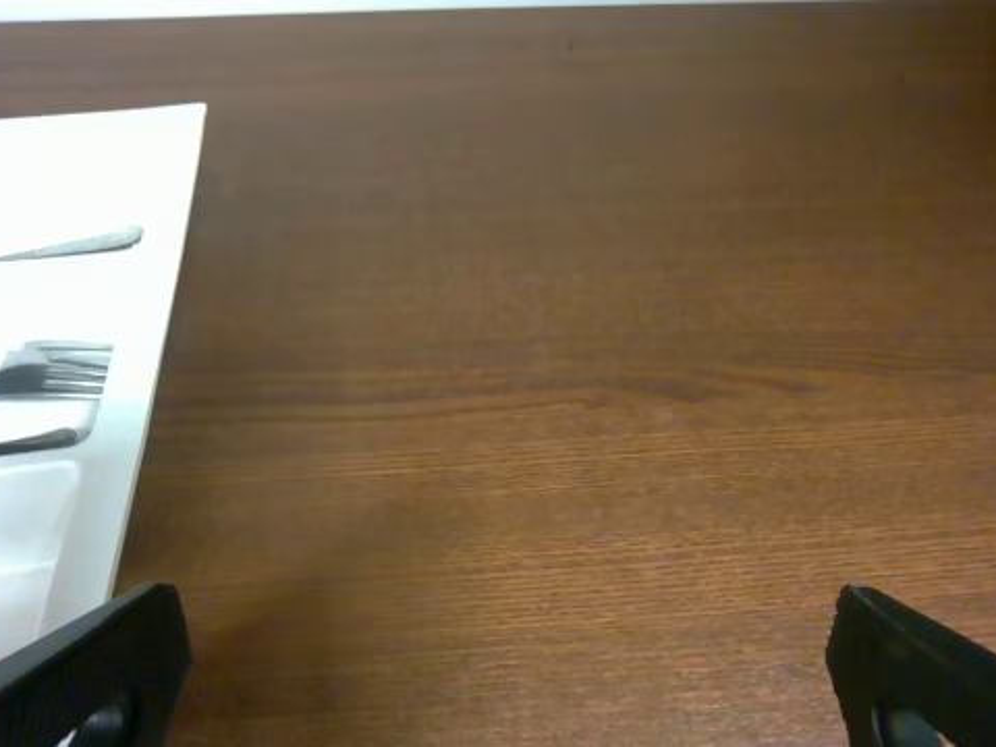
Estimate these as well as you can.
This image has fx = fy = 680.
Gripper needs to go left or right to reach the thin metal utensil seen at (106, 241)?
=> left
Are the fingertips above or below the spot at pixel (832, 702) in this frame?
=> above
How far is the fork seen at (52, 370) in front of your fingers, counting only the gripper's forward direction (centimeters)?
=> 19.3 centimeters
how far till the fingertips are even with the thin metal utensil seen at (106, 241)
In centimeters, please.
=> 28.3 centimeters
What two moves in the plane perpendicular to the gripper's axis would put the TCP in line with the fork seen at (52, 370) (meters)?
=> left 0.197 meters, down 0.050 meters
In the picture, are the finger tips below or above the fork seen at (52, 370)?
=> below
